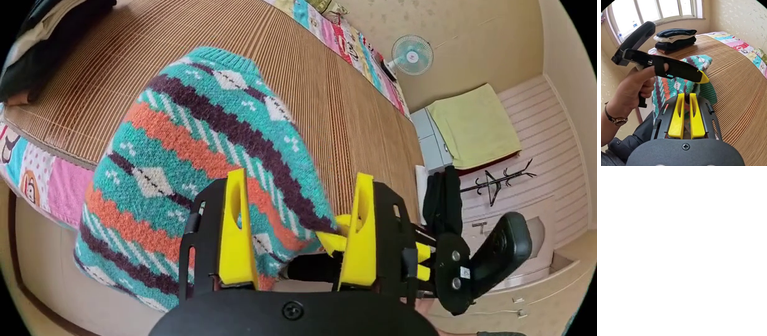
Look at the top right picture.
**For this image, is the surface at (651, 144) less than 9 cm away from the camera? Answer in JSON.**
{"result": true}

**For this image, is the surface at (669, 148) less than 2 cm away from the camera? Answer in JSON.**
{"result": false}

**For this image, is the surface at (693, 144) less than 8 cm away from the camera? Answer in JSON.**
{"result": true}

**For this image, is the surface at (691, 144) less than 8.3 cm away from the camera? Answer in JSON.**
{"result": true}

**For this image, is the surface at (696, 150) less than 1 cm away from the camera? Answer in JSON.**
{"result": false}

